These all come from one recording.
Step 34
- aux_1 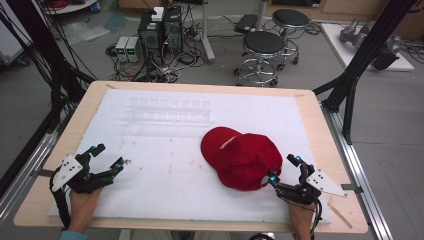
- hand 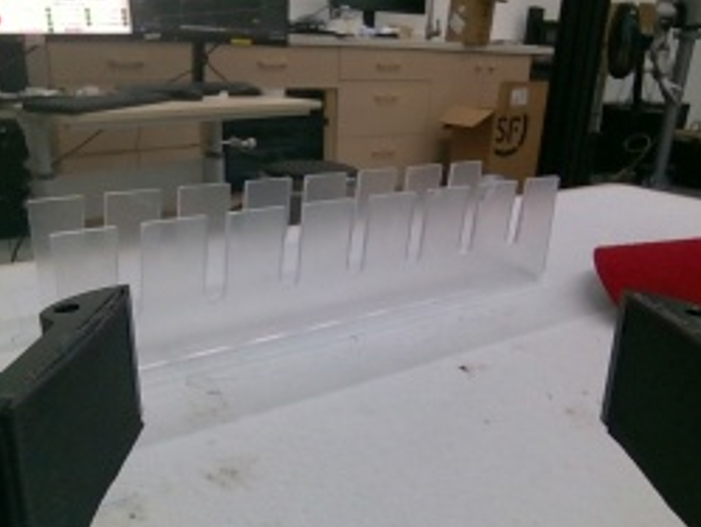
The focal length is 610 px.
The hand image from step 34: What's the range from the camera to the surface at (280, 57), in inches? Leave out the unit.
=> 109.9
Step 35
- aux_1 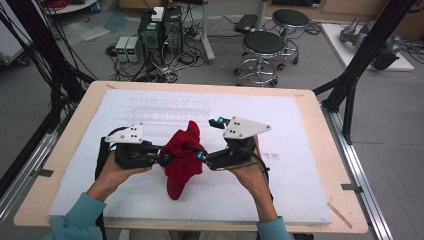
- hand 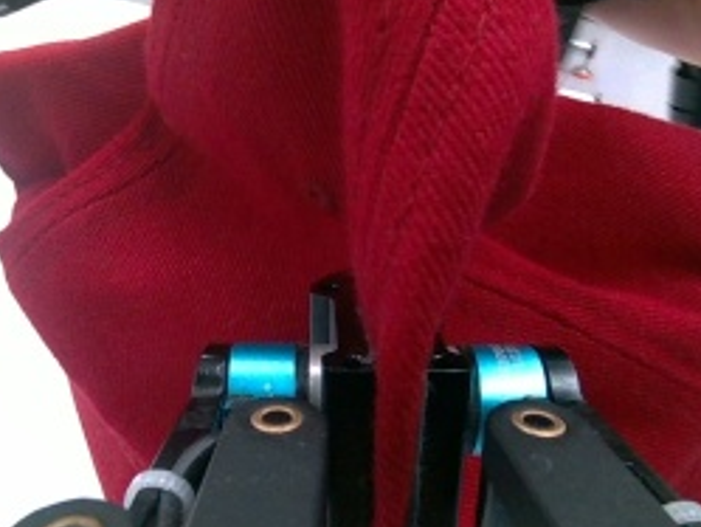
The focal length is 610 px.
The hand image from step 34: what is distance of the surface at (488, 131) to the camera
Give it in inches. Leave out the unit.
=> 124.4
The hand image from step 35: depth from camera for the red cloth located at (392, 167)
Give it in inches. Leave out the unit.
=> 3.2
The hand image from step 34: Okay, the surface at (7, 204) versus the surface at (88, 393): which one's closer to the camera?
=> surface at (88, 393)
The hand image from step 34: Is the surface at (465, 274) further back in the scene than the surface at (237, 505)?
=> Yes
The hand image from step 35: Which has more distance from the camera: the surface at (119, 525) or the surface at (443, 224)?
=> surface at (443, 224)
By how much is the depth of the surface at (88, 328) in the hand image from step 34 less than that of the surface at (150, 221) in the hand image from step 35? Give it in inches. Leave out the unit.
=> 1.8
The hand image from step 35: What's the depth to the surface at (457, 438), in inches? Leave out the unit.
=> 3.5
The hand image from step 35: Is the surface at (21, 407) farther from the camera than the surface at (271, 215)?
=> Yes
